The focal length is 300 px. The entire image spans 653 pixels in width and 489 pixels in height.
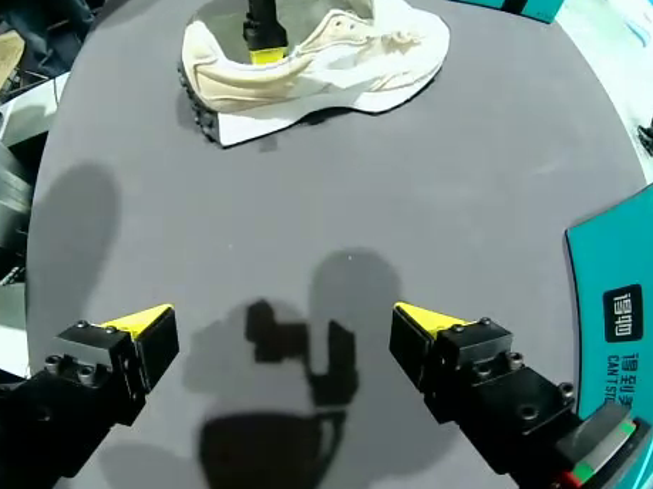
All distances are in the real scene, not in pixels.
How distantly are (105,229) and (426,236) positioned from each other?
0.30m

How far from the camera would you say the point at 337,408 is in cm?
22.2

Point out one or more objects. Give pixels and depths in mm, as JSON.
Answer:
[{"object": "shoe", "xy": [320, 58], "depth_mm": 201}]

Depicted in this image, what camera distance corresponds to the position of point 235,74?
197 millimetres

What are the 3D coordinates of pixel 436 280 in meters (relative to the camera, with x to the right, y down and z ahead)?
(0.096, 0.033, 0.251)

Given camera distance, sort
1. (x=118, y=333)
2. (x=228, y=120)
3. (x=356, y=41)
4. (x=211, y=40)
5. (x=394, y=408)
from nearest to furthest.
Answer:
1. (x=118, y=333)
2. (x=211, y=40)
3. (x=356, y=41)
4. (x=394, y=408)
5. (x=228, y=120)

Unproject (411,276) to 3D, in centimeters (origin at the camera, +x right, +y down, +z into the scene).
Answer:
(7.3, 2.8, 25.0)

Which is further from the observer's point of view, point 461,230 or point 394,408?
point 461,230

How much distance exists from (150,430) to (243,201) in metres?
0.23

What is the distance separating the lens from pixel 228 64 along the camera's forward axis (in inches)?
7.43

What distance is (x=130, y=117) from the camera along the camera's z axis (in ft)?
0.86

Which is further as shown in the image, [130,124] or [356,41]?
[130,124]

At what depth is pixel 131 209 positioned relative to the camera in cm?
24.3

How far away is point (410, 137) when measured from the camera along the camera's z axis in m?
0.28

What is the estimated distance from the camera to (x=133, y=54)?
0.28 meters

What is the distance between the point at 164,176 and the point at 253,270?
12.7cm

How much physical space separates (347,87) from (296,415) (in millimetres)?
282

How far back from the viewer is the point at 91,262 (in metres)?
0.23
